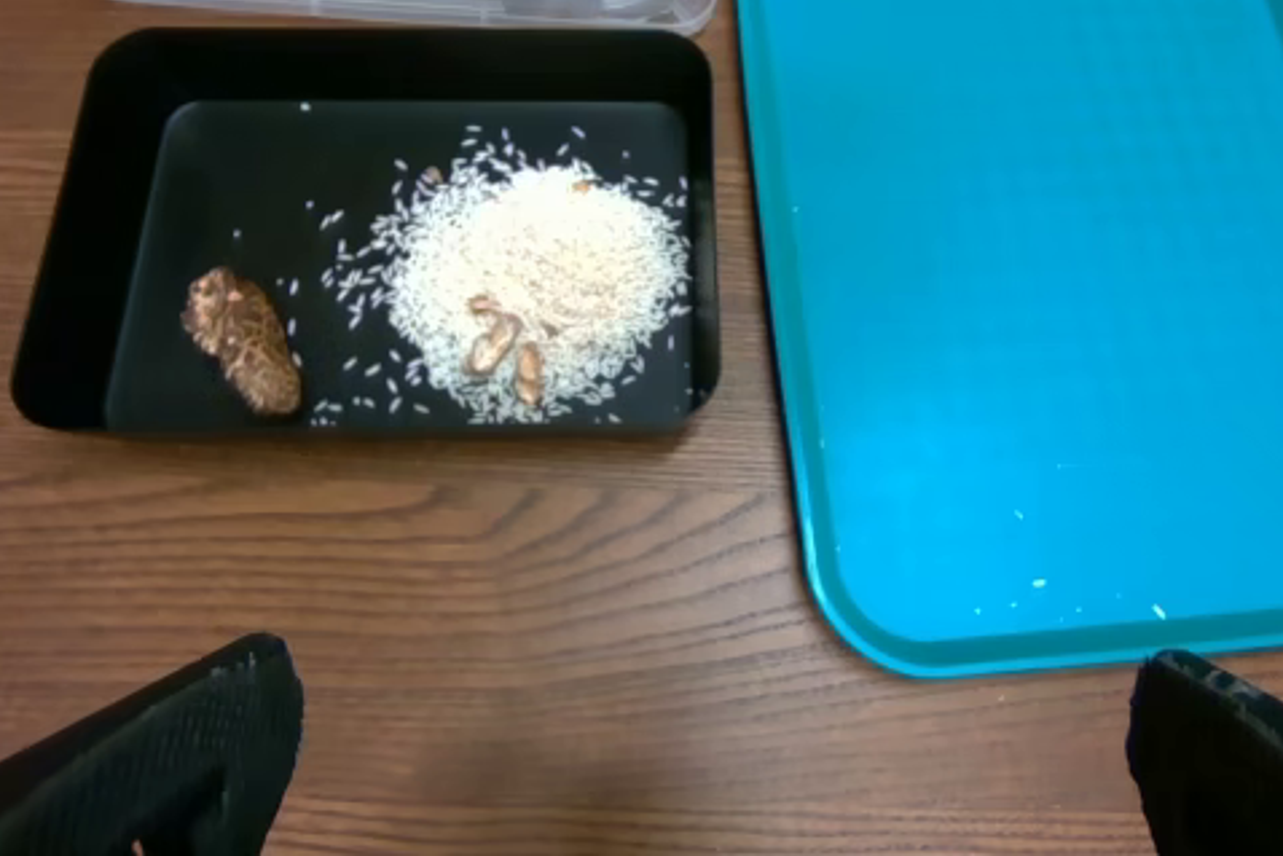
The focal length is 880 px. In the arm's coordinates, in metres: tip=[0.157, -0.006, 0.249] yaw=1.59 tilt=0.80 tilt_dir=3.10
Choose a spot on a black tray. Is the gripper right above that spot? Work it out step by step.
Black tray: pixel (242, 122)
Where the gripper would land: (674, 688)
Error right in the picture ≈ -0.211 m
Error up in the picture ≈ 0.250 m
Picture right, in the arm's axes = (cos(yaw), sin(yaw)) = (cos(1.59), sin(1.59)) = (-0.019, 1.000)
Picture up, in the arm's axes = (-sin(yaw), cos(yaw)) = (-1.000, -0.019)
Move = error right × picture right + error up × picture up = -0.211 × (-0.019, 1.000) + 0.250 × (-1.000, -0.019) = (-0.246, -0.216) m
Target = tip + move = (0.157, -0.006) + (-0.246, -0.216) = (-0.089, -0.222) m
Length of the move = √((-0.246)² + (-0.216)²) = 0.327 m
Lined up (within 0.02 m)? 0.327 ≥ 0.02, so no
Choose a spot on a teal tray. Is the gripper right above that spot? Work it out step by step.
Teal tray: pixel (1142, 454)
Where the gripper would land: (674, 688)
Error right in the picture ≈ 0.202 m
Error up in the picture ≈ 0.098 m
Picture right, in the arm's axes = (cos(yaw), sin(yaw)) = (cos(1.59), sin(1.59)) = (-0.019, 1.000)
Picture up, in the arm's axes = (-sin(yaw), cos(yaw)) = (-1.000, -0.019)
Move = error right × picture right + error up × picture up = 0.202 × (-0.019, 1.000) + 0.098 × (-1.000, -0.019) = (-0.102, 0.200) m
Target = tip + move = (0.157, -0.006) + (-0.102, 0.200) = (0.055, 0.194) m
Length of the move = √((-0.102)² + 0.200²) = 0.225 m
Lined up (within 0.02 m)? 0.225 ≥ 0.02, so no
